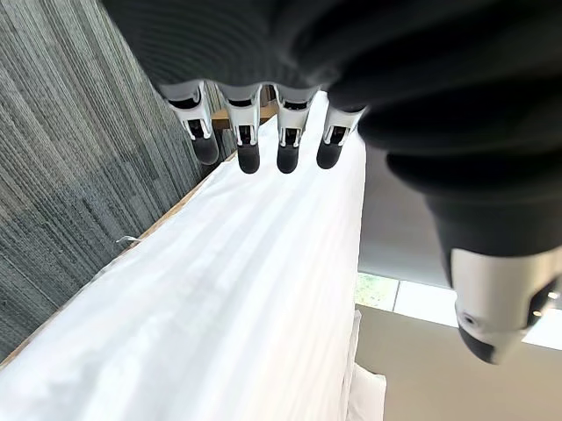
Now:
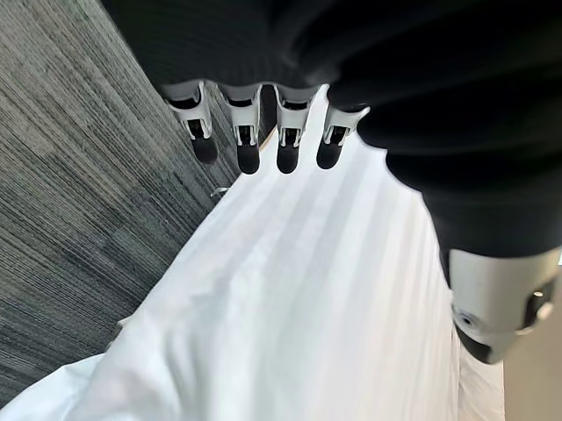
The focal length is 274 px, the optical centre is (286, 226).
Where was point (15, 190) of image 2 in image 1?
out of view
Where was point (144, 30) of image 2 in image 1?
on the gripper
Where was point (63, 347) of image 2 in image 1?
out of view
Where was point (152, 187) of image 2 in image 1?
[50, 212]
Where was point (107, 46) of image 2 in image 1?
[31, 61]
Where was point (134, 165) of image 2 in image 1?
[33, 186]
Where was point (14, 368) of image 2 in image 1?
out of view
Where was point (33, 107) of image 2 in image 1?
out of view
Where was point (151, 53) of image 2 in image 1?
on the gripper
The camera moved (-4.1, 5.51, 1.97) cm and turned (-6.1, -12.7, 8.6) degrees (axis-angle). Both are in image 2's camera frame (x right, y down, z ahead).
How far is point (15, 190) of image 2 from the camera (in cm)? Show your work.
In image 1: out of view, so can't triangulate
Depth ≈ 41.0 cm
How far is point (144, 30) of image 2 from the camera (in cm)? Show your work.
In image 1: it moves with the camera, so can't triangulate
Depth ≈ 6.1 cm
